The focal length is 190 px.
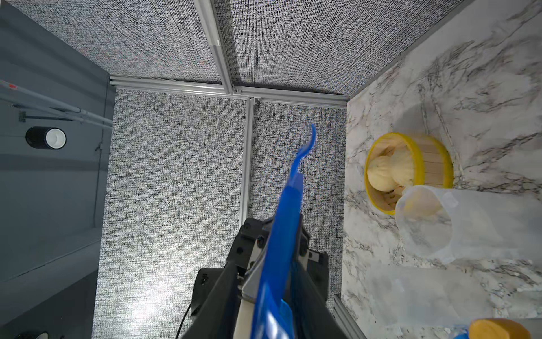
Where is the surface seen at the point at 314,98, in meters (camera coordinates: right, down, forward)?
(0.213, -0.260, 0.802)

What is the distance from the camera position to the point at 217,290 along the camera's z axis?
0.073m

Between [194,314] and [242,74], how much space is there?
69.8 cm

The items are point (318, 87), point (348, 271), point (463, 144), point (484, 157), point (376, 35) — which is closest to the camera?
point (484, 157)

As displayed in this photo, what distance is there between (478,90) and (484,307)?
306mm

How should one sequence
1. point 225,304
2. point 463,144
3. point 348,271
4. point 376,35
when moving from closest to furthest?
1. point 225,304
2. point 463,144
3. point 376,35
4. point 348,271

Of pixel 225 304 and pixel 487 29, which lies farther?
pixel 487 29

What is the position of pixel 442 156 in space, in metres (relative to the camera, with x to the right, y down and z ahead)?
(0.318, -0.013, 0.336)

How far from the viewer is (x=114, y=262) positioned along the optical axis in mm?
774

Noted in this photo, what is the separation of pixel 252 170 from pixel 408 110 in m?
0.549

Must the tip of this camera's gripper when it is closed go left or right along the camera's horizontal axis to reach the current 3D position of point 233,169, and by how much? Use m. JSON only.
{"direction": "left", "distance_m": 0.130}

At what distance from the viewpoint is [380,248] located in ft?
1.669

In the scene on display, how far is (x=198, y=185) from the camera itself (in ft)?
2.599

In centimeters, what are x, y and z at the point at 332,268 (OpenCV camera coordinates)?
(28.8, 40.6, 79.1)

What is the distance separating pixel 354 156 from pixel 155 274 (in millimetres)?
893

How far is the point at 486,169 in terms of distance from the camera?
28.5 centimetres

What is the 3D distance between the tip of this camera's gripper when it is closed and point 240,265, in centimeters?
10.5

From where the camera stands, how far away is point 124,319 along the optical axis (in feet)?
2.529

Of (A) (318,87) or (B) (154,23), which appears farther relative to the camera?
(A) (318,87)

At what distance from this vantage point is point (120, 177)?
0.783m

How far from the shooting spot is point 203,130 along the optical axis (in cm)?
80.3

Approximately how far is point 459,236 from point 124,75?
103.9cm

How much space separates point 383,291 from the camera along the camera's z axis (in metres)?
0.297

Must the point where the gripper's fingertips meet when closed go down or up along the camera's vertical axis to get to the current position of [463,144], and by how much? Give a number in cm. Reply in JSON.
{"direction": "up", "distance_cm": 8.1}

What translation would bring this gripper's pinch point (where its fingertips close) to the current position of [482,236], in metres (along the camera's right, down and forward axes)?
(0.226, 0.019, 0.101)

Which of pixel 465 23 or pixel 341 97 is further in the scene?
pixel 341 97

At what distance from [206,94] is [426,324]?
85.8cm
